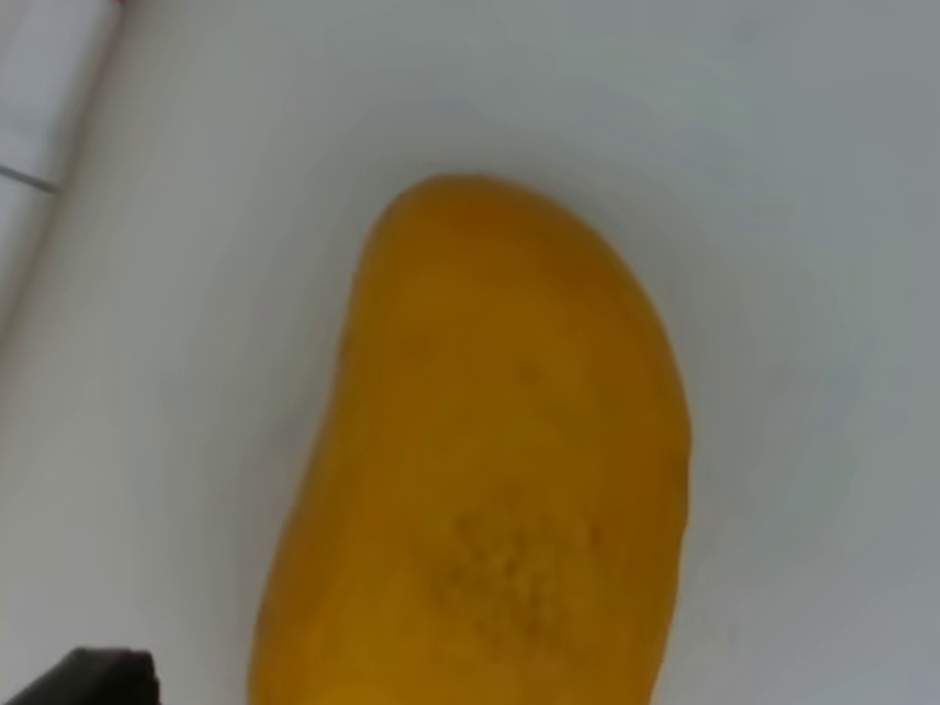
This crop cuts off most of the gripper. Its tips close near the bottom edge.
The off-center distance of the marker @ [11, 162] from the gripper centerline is 0.09 meters left.
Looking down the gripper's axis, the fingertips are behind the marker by 0.12 meters.
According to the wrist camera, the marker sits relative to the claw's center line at 0.01 meters up.
